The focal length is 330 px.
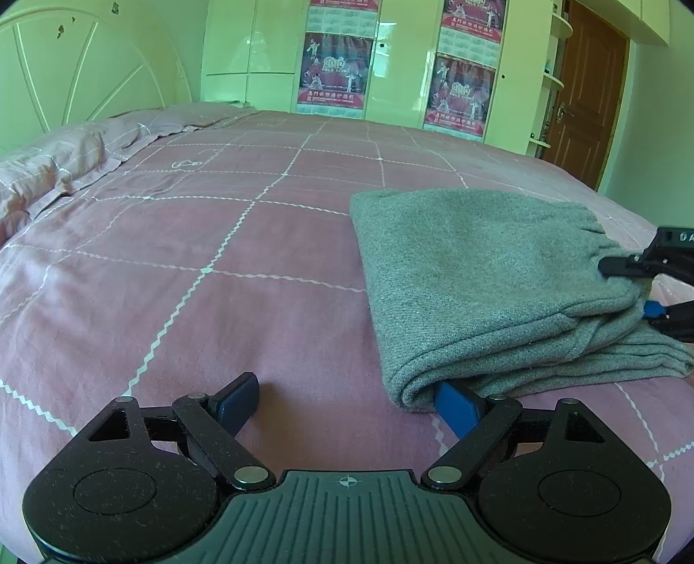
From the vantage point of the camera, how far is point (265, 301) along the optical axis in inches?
7.88

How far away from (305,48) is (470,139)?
1114 millimetres

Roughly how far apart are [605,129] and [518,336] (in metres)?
3.218

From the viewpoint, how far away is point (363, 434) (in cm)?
13.3

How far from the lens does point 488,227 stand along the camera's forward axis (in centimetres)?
22.9

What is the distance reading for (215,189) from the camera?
0.385 metres

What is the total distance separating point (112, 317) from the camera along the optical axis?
16.5 cm

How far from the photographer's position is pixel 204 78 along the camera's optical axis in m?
1.556

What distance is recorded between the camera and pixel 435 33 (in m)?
1.449

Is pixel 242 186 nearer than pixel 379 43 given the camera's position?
Yes

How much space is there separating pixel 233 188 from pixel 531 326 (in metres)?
0.371

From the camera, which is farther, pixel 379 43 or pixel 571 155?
pixel 571 155

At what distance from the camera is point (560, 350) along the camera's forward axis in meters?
0.134

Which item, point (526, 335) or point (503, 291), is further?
point (503, 291)

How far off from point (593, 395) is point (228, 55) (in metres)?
2.093

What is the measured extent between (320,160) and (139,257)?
1.267ft

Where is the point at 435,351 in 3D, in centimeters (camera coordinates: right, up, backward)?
(3.4, -2.7, -12.3)

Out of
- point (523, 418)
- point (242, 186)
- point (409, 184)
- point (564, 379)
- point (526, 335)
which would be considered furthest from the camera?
point (409, 184)

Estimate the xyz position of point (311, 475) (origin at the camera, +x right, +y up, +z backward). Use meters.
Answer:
(-0.008, -0.040, -0.061)

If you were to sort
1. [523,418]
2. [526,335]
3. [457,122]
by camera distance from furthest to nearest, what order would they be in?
[457,122], [526,335], [523,418]

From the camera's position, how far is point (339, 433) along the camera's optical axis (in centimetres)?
13.2

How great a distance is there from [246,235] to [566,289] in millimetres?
246

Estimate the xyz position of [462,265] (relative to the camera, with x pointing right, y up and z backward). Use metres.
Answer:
(0.066, 0.010, -0.182)
